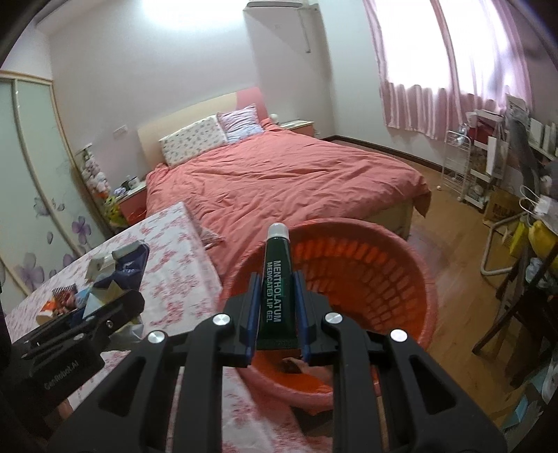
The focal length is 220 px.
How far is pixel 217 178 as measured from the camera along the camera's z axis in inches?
54.62

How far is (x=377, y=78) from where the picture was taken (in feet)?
6.18

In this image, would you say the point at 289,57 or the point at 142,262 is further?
the point at 289,57

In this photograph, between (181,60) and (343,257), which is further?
(181,60)

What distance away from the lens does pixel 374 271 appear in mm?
337

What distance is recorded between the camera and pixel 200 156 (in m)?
1.97

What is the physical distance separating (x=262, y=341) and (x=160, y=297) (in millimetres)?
253

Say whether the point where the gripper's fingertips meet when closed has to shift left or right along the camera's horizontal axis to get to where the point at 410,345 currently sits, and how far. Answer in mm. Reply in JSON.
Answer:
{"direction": "right", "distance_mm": 45}

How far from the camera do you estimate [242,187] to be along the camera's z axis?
1163 mm

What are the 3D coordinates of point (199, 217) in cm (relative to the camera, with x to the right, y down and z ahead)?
(-35.4, -4.5, 93.1)

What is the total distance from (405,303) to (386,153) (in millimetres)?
2629

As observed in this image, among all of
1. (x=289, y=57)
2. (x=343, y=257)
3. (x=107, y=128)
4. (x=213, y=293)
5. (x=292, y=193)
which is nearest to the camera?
(x=213, y=293)

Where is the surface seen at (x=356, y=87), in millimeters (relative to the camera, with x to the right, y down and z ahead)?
(1028, -1829, 2222)

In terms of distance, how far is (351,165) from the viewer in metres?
1.07

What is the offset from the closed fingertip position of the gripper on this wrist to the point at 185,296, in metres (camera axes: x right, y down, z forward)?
(-0.128, 0.058, 0.138)

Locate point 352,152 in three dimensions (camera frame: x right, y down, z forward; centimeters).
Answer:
(47.3, -47.4, 123.9)

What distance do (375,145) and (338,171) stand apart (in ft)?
6.31

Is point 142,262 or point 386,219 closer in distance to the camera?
point 142,262

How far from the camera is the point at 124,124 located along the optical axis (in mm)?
1710

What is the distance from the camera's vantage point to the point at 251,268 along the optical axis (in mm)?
318

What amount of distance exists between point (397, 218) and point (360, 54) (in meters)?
2.25

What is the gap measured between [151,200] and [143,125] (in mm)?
1117

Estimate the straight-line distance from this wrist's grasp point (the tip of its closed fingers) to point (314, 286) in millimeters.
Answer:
313

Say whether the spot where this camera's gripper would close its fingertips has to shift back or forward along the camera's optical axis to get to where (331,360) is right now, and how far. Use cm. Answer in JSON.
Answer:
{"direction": "back", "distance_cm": 6.5}

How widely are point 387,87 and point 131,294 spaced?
2695mm

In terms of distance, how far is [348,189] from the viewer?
0.88 meters

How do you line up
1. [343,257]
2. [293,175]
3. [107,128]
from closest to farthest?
1. [343,257]
2. [293,175]
3. [107,128]
